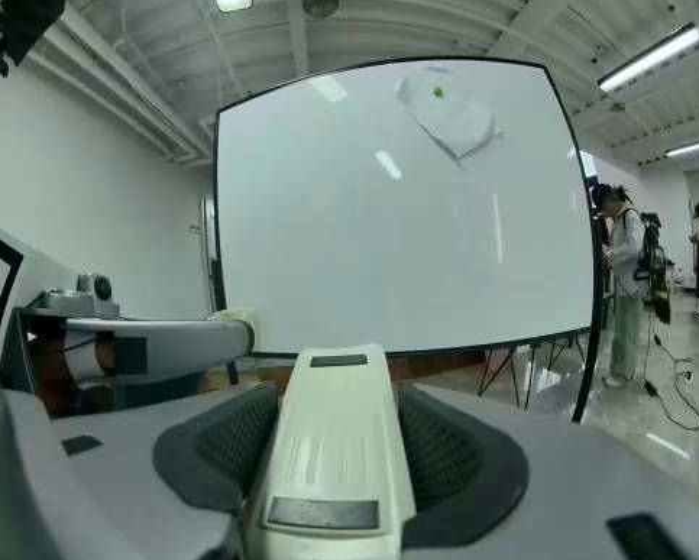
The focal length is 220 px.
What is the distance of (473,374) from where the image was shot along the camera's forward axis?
189.2 cm

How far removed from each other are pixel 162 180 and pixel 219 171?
7.438ft

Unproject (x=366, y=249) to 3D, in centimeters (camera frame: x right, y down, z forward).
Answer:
(5.0, -8.6, 62.0)

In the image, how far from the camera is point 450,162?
1.840 feet

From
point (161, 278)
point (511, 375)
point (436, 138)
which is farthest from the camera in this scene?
point (161, 278)

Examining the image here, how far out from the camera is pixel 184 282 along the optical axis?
2432 mm

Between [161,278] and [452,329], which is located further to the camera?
[161,278]

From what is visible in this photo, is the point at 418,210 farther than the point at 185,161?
No

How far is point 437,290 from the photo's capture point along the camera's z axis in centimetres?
60.2

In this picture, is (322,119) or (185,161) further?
(185,161)

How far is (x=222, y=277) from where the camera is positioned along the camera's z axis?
70.1cm

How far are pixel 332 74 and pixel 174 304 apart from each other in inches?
111.78

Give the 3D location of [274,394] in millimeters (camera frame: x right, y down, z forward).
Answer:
(-33, 52, 89)

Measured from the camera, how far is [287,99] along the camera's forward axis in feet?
2.011

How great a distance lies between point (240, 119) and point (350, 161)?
0.472 metres

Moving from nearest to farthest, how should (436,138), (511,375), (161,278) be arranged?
(436,138)
(511,375)
(161,278)

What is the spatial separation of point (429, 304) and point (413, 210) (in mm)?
270

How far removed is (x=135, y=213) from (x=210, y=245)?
141.2 cm

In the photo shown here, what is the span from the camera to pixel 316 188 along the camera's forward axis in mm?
627

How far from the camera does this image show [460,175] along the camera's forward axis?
560 mm

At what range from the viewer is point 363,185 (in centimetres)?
60.5

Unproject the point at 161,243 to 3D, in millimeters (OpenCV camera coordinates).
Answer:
(-2160, -413, 2015)

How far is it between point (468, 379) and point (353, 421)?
2.243m
